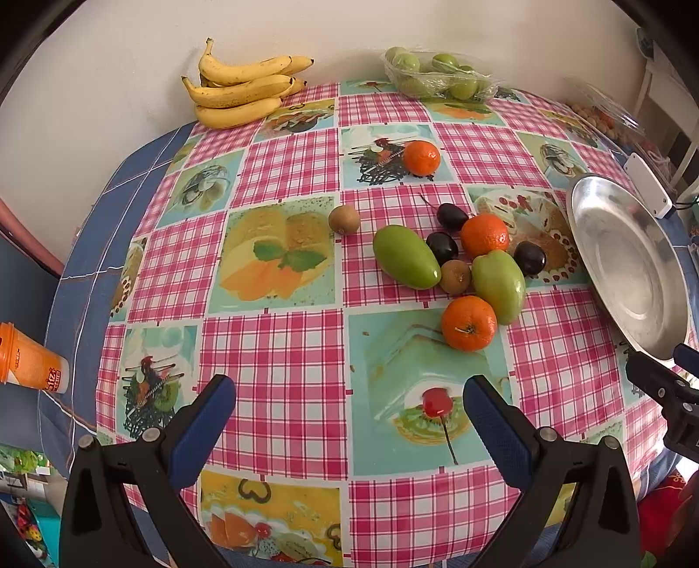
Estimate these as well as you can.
<question>I need the 3D location of the green mango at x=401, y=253 in the camera's coordinate frame (x right, y down, z forward). What is it in metres?</question>
<answer>(0.036, -0.032, 0.179)</answer>
